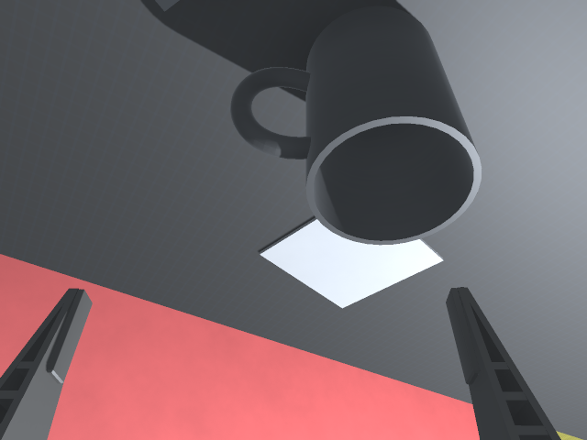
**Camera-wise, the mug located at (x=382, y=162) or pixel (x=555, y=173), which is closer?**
mug located at (x=382, y=162)

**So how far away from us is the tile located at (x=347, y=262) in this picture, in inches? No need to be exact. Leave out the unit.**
15

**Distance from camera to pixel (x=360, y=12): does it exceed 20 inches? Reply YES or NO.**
NO.

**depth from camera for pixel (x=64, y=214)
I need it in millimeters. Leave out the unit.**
355

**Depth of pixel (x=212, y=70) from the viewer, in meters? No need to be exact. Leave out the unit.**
0.27

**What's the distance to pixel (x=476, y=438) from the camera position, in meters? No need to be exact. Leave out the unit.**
0.88

